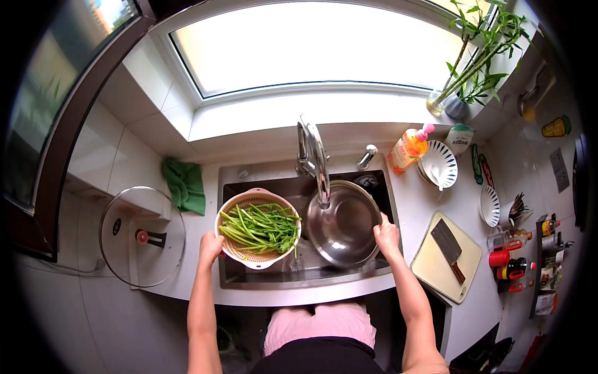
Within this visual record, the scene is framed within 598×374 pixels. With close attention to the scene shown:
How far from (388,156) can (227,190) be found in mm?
627

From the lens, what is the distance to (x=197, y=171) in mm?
705

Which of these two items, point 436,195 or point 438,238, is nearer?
point 438,238

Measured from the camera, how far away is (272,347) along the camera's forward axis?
35.6cm

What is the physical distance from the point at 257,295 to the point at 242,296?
5.7cm

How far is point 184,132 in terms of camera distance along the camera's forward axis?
1.888ft

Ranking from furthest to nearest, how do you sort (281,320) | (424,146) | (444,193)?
(444,193)
(424,146)
(281,320)

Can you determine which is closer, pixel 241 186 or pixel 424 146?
pixel 424 146

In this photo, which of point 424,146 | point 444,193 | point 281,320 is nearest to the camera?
point 281,320

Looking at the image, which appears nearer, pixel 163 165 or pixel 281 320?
pixel 281 320

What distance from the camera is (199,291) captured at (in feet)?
1.241

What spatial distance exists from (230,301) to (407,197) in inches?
29.70

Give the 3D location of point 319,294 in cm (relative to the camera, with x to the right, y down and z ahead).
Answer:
(8.1, 35.8, 54.4)

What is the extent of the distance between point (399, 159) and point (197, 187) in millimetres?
769

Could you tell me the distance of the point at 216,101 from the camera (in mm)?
610

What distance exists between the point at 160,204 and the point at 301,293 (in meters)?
0.603

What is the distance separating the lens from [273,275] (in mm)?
753

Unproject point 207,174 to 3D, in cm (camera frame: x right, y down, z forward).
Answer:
(-34.6, -3.8, 70.0)

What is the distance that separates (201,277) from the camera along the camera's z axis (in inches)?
15.81

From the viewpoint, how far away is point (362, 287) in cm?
53.8

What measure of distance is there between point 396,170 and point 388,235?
280 millimetres

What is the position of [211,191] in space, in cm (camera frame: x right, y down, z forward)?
(-31.6, 2.9, 67.8)

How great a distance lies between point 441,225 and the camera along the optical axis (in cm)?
58.1
